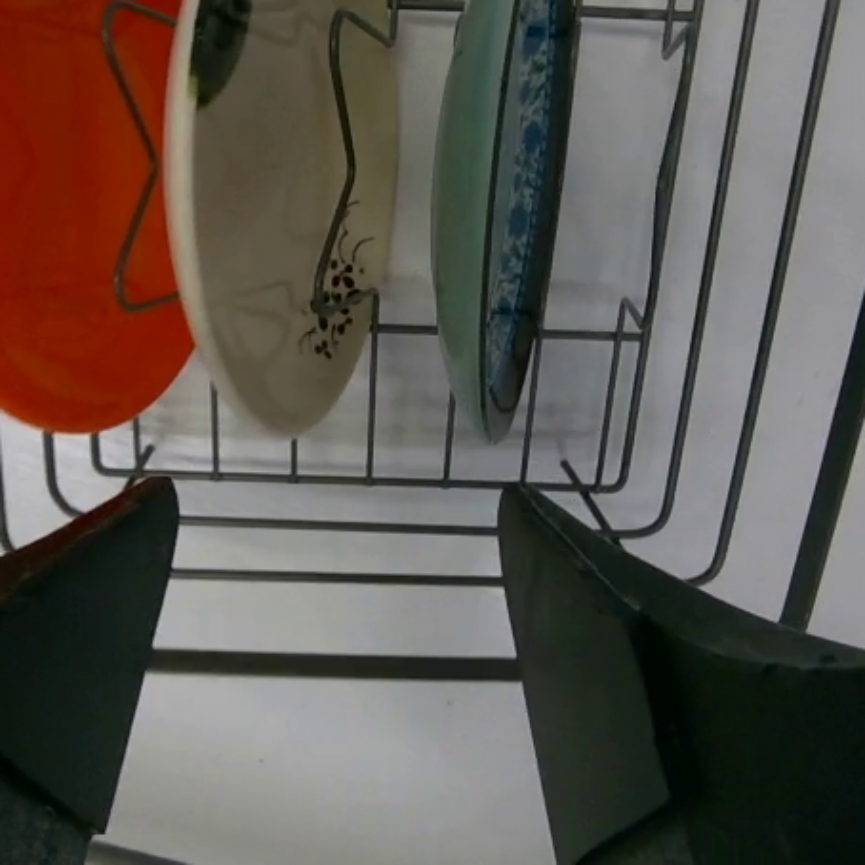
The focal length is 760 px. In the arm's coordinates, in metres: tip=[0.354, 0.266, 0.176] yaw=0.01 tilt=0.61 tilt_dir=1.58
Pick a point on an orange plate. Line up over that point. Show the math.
Orange plate: pixel (2, 180)
Going straight down, the gripper lands at: (345, 356)
Gap right in the picture ≈ -0.080 m
Gap up in the picture ≈ 0.063 m
Picture right, in the arm's axes = (cos(yaw), sin(yaw)) = (cos(0.01), sin(0.01)) = (1.000, 0.010)
Picture up, in the arm's axes = (-sin(yaw), cos(yaw)) = (-0.010, 1.000)
Move = gap right × picture right + gap up × picture up = -0.080 × (1.000, 0.010) + 0.063 × (-0.010, 1.000) = (-0.081, 0.062) m
Target = tip + move = (0.354, 0.266) + (-0.081, 0.062) = (0.273, 0.328) m
Length of the move = √((-0.081)² + 0.062²) = 0.102 m
Lined up before moving (within 0.02 m)? 0.102 ≥ 0.02, so no
